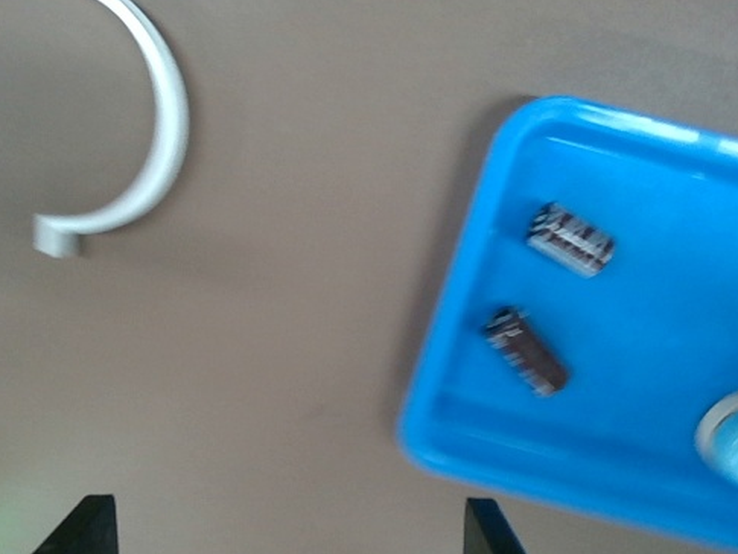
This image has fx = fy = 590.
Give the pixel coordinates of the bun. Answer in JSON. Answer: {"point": null}
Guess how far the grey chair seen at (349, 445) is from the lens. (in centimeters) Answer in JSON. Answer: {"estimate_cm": null}
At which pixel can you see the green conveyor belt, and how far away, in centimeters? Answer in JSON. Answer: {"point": null, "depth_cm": null}
